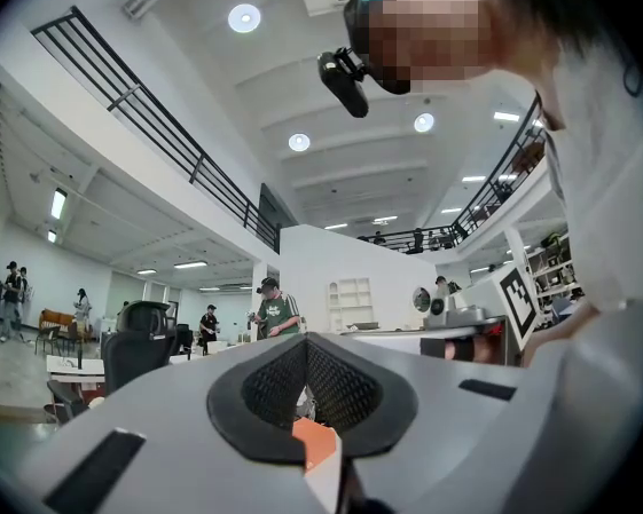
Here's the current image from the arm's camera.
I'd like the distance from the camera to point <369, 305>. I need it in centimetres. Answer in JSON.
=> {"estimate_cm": 376.0}
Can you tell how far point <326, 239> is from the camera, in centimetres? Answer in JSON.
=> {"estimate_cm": 451.2}
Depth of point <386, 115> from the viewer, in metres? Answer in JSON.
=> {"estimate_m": 3.664}
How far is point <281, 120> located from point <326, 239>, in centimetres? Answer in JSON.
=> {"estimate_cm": 334.3}
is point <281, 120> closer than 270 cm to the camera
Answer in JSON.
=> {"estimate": false}
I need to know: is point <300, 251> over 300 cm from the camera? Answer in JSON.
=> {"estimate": true}
